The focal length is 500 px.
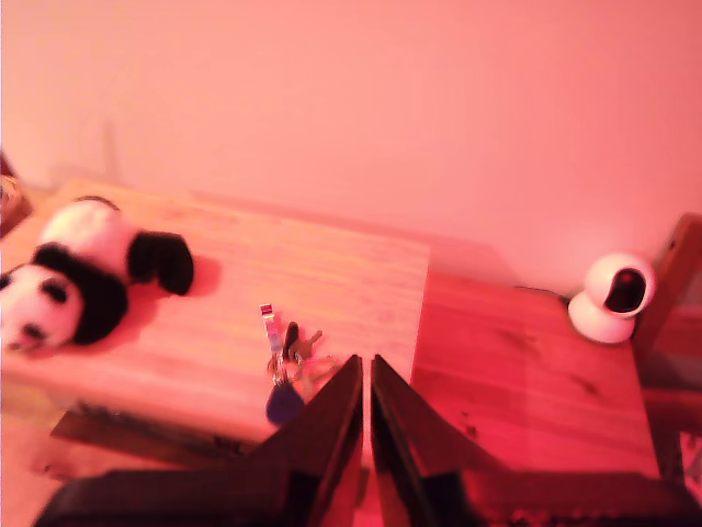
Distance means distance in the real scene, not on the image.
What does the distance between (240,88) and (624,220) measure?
1.760ft

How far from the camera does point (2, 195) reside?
25.45 inches

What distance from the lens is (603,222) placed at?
2.218ft

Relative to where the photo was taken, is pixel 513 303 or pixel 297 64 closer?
pixel 297 64

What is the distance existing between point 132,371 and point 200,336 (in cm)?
6.4

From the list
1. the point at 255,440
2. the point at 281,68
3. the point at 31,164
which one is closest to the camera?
the point at 255,440

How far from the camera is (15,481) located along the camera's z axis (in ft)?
1.62

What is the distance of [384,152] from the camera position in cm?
67.2

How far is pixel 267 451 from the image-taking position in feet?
0.27

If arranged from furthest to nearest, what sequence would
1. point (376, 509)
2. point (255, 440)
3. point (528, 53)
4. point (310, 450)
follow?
point (528, 53) > point (376, 509) > point (255, 440) > point (310, 450)

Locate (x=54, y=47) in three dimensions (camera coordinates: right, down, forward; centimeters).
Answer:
(-40.6, -28.9, 67.0)

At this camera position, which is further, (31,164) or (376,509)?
(31,164)

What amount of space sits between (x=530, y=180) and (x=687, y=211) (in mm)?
202

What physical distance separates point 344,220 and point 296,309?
281 mm

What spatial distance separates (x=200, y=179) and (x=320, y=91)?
250 millimetres

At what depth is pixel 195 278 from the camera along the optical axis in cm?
52.9

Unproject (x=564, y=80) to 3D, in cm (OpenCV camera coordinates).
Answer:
(23.5, -20.8, 56.9)

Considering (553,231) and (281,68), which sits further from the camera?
(553,231)

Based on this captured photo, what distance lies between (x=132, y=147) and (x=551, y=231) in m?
0.62

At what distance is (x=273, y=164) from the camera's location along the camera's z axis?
28.31 inches

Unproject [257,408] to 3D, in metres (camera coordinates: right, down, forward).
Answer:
(-0.083, 0.121, 0.416)

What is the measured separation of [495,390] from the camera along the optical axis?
0.62m

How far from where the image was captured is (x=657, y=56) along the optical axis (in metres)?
0.54
